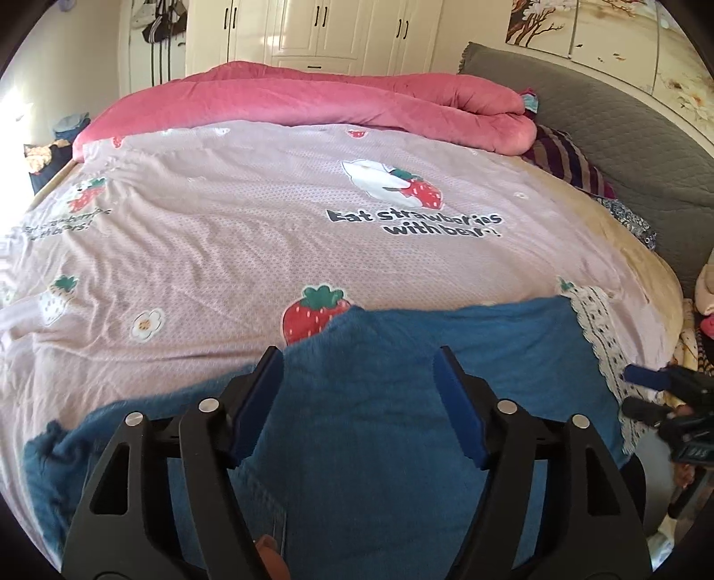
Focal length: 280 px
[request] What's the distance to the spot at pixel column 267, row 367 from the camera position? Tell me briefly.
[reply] The range from the camera to the spot at pixel column 267, row 367 is 9.9 cm.
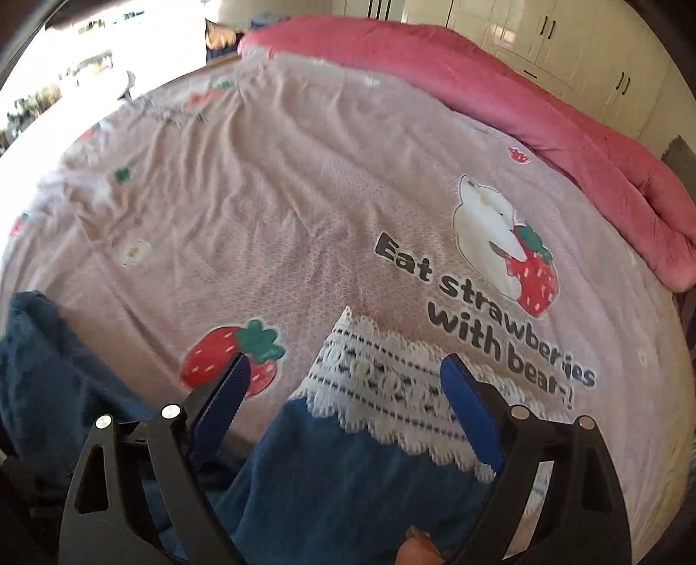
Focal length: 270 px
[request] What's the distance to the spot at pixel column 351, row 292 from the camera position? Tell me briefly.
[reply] The range from the camera to the spot at pixel column 351, row 292 is 19.3 cm.
